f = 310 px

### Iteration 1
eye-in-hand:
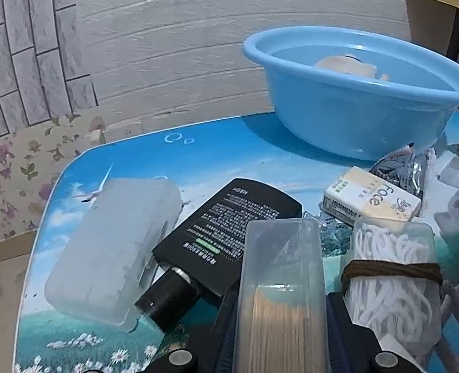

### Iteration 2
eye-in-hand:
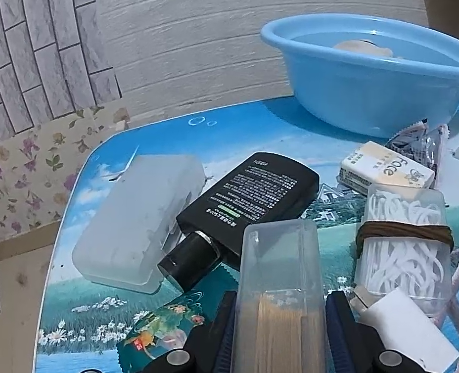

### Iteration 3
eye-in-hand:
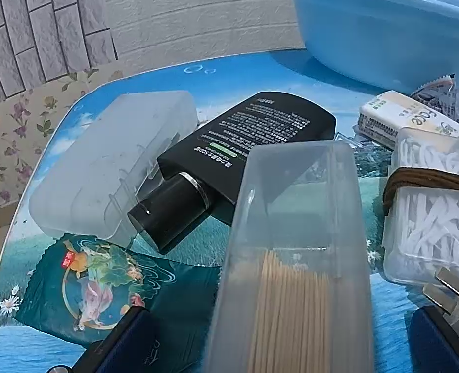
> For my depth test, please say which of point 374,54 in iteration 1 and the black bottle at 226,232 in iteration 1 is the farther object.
That would be point 374,54 in iteration 1.
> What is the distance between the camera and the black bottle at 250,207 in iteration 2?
Around 7.5 inches.

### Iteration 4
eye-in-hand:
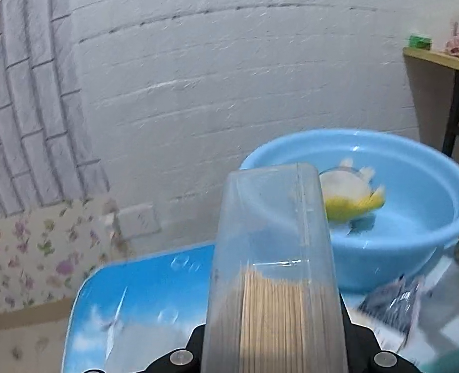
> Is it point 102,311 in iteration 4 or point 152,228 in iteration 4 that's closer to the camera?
Should be point 102,311 in iteration 4.
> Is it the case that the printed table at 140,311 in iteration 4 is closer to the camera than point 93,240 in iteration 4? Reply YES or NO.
YES
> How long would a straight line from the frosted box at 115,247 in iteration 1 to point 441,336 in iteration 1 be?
My estimate is 8.1 inches.
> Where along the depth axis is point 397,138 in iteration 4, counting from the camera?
Its depth is about 14.2 inches.
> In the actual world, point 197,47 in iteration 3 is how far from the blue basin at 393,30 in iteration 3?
I get 24.9 inches.
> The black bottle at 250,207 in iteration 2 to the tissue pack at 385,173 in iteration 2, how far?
Roughly 4.0 inches in a straight line.
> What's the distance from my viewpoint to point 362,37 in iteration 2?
It's about 14.3 inches away.
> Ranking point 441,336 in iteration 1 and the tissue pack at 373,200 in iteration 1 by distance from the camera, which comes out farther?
The tissue pack at 373,200 in iteration 1, it's more distant.
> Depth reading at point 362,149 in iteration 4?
About 15.2 inches.
